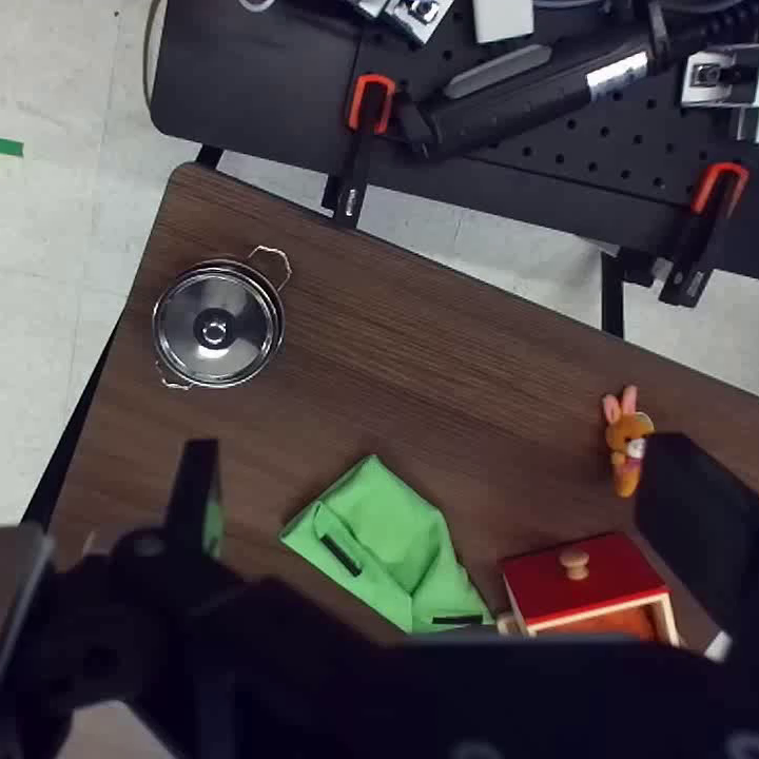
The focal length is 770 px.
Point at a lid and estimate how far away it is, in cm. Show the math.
Position in the image: (215, 314)
Edges: (168, 366), (265, 285)
Size in the image = sqrt((265 - 168)^2 + (366 - 285)^2) = 126 px
Real size: about 9.8 cm
Distance = focal length * real size / size in the image = 770 * 9.8 / 126 = 59.9 cm
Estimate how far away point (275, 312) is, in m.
0.589
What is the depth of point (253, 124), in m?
0.576
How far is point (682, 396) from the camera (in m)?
0.635
